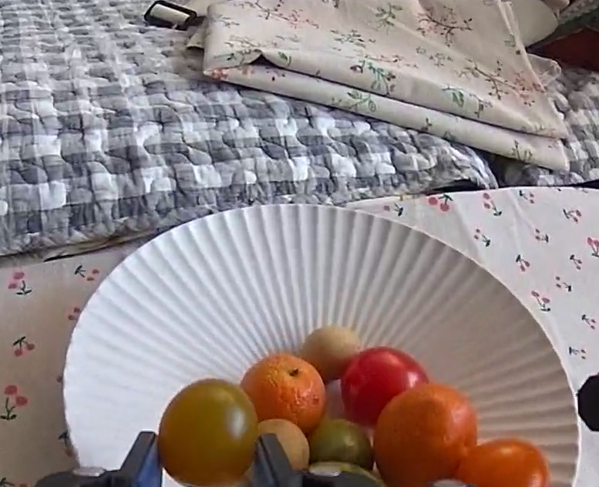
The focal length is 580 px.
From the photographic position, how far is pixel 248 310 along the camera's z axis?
0.886 ft

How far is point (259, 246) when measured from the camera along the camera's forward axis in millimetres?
289

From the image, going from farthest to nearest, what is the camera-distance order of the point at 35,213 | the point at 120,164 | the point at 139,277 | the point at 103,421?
the point at 120,164, the point at 35,213, the point at 139,277, the point at 103,421

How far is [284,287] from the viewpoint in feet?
0.926

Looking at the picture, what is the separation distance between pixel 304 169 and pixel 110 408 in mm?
210

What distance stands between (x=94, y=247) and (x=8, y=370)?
9.7 cm

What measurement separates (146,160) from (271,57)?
0.120 meters

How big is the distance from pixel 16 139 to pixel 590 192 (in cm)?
42.7

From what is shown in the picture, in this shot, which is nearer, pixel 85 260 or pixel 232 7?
pixel 85 260

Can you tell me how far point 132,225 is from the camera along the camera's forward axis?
319mm

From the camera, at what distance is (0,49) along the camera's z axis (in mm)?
411

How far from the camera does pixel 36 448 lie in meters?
0.210

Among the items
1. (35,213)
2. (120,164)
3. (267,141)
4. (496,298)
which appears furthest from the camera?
(267,141)

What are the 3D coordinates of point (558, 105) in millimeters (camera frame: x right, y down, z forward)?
(247, -133, 494)

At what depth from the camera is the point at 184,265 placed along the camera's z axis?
267 millimetres

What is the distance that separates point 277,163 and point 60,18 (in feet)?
1.167

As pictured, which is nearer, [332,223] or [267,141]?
[332,223]

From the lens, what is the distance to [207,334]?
0.831ft

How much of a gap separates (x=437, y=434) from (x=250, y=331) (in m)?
0.107

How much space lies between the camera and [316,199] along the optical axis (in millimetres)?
357

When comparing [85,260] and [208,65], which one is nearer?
[85,260]

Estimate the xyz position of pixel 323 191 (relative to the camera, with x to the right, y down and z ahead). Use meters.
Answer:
(0.015, -0.033, 0.362)

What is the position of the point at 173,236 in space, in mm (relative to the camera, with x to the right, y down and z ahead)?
(-60, -4, 272)
